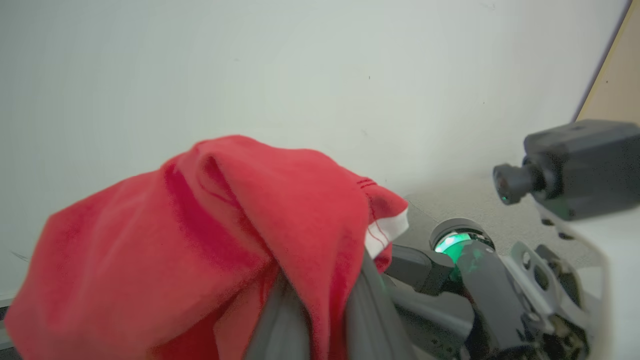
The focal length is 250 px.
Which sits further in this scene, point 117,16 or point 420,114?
point 420,114

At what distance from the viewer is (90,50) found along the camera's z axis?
16.53 inches

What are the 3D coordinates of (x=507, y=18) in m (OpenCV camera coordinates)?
(0.627, -0.583, 0.773)

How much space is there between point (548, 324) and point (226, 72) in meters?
0.62

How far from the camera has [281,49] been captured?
556 millimetres

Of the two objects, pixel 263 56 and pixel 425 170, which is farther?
pixel 425 170

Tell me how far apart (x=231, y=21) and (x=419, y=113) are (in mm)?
614

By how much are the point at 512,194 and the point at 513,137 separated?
1.31 meters

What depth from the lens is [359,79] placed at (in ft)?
2.19

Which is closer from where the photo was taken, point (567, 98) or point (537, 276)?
point (537, 276)

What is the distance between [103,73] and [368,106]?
0.62 m

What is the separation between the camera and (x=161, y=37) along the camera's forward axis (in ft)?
1.50

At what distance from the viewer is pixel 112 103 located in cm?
46.9

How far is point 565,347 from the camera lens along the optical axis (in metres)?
0.11

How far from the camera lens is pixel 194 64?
50.0 cm

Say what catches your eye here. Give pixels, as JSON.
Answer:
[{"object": "fabric", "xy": [200, 240]}]

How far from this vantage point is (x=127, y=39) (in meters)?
0.44

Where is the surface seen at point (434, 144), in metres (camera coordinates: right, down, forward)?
(0.428, -0.177, 0.912)
